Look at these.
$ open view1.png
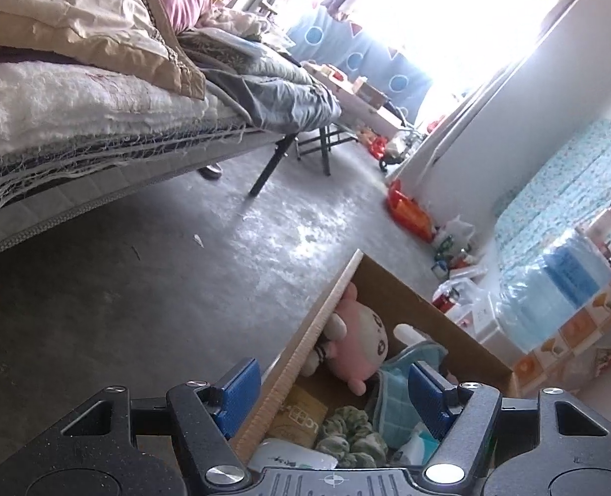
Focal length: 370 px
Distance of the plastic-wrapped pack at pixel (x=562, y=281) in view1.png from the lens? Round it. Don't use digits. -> Ninety-four centimetres
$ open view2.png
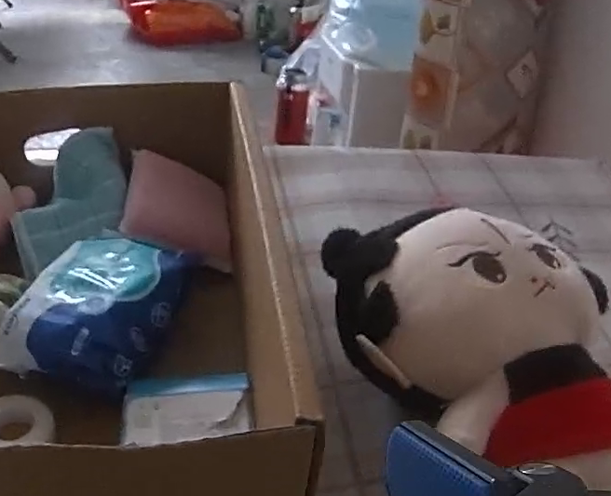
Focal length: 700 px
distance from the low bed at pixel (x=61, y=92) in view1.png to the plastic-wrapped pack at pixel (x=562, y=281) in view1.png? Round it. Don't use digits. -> One hundred twenty-four centimetres
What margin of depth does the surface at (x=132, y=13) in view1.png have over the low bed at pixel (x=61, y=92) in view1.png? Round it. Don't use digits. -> Fifteen centimetres
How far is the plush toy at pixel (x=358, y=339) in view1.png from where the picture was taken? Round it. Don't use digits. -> Thirty-nine centimetres
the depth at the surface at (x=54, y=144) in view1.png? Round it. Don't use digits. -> Thirty-two centimetres
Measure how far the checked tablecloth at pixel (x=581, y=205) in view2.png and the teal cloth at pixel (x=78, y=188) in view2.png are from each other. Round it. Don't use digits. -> Forty-seven centimetres
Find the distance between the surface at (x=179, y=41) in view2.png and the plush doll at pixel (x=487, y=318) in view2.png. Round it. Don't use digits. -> Two hundred thirty-one centimetres
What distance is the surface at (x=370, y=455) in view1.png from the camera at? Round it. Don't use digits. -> Thirty-one centimetres
